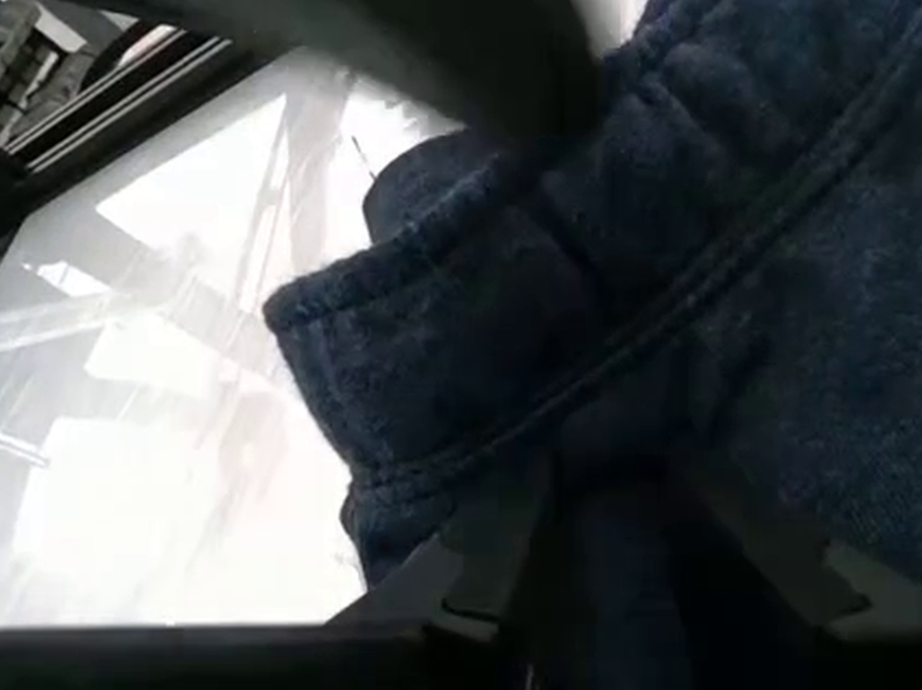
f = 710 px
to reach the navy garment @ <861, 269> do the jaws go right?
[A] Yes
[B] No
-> A
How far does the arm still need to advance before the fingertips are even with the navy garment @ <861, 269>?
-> 0.007 meters
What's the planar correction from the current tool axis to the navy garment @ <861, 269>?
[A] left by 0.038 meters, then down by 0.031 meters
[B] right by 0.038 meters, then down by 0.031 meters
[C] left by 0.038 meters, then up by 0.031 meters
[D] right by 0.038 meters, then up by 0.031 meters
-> D
